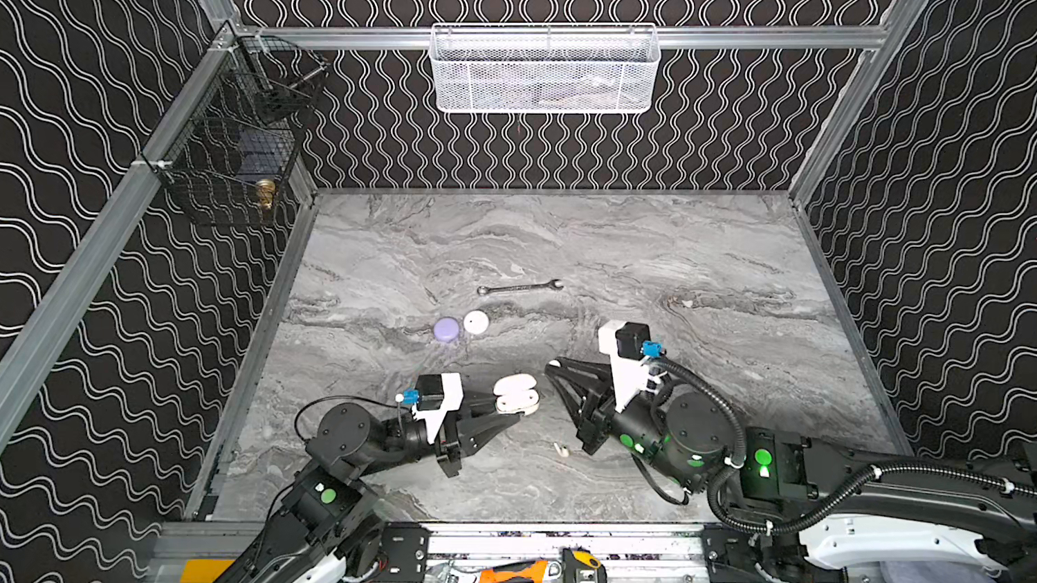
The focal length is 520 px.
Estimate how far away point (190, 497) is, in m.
0.859
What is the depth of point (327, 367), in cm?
95.7
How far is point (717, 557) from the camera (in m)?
0.755
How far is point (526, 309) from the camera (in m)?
1.028
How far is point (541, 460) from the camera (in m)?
0.851
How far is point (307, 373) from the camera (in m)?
0.944
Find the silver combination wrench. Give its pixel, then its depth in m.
(555, 284), 1.062 m
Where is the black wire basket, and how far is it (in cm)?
(232, 158), 94.9 cm
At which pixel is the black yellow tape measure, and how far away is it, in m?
(580, 570), 0.719 m
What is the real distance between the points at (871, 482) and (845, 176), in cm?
80.2
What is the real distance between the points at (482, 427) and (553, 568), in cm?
30.1
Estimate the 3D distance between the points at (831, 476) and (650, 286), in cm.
59.4
